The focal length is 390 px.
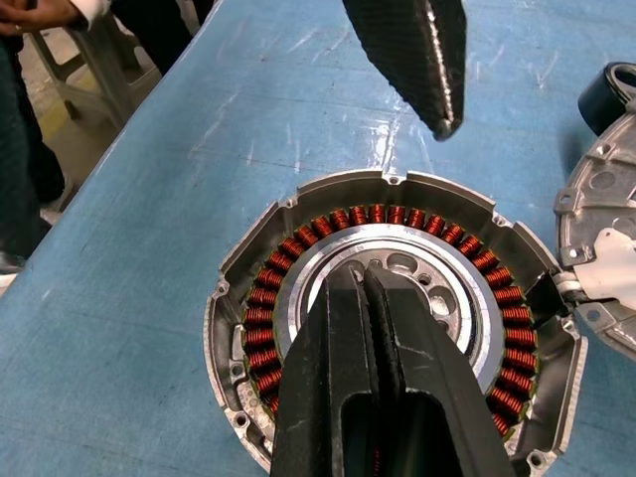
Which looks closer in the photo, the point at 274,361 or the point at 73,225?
the point at 274,361

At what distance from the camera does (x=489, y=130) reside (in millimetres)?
194

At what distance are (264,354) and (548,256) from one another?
0.082m

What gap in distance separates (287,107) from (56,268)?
13.3 centimetres

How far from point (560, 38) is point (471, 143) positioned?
0.121 meters

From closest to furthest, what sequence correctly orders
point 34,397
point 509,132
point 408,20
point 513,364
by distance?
point 408,20, point 513,364, point 34,397, point 509,132

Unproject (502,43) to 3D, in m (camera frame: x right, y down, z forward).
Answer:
(0.116, -0.120, 0.237)

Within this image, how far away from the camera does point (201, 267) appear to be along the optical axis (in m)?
0.150

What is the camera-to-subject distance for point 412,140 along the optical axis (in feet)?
0.630

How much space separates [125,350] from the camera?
13.2cm

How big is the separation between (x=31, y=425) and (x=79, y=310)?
0.038 m

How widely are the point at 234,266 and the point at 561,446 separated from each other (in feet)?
0.294

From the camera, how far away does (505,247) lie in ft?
0.384

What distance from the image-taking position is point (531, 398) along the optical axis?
0.096 m

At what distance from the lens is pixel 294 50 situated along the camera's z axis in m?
0.244

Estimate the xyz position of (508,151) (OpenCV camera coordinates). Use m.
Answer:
(0.093, -0.042, 0.185)

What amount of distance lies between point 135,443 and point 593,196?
15.0cm

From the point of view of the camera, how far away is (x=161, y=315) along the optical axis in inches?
5.46

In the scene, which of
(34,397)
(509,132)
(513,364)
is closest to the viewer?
(513,364)

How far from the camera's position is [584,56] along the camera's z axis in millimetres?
230

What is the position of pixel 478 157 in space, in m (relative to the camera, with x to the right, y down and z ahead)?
(0.078, -0.039, 0.184)

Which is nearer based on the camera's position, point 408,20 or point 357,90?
point 408,20

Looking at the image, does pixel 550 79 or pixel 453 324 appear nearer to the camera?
pixel 453 324
